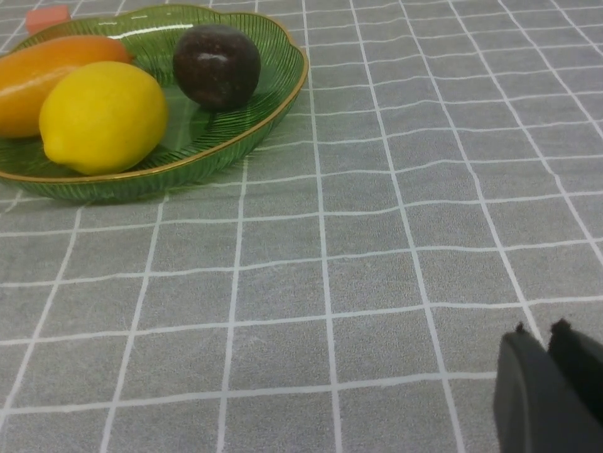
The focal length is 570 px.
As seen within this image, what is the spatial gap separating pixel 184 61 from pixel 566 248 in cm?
27.1

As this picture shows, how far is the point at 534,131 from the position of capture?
39.3 cm

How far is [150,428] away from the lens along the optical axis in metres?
0.24

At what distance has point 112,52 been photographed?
408mm

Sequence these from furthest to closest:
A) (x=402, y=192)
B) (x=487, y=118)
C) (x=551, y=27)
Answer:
(x=551, y=27) → (x=487, y=118) → (x=402, y=192)

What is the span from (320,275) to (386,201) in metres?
0.07

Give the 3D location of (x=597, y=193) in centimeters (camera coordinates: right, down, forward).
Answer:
(17.6, -2.0, 33.5)

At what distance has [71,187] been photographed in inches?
12.95

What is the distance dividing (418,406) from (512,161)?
19.7 centimetres

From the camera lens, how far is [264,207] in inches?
13.64

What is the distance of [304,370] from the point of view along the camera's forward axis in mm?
255

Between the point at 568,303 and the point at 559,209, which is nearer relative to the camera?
the point at 568,303

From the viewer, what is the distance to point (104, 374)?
263mm

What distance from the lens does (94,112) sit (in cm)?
33.8

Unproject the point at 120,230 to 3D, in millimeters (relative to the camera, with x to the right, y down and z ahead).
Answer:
(-107, 2, 340)

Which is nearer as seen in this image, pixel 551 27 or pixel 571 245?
pixel 571 245

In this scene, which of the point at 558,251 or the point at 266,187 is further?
the point at 266,187

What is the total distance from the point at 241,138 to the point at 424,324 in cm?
15.6

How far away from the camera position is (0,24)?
625 mm

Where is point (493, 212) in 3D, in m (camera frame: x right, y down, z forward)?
(0.111, -0.008, 0.328)

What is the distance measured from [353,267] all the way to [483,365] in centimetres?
8.5

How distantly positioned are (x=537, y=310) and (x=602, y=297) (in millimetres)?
34

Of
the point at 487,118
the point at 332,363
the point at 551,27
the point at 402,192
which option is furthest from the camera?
the point at 551,27
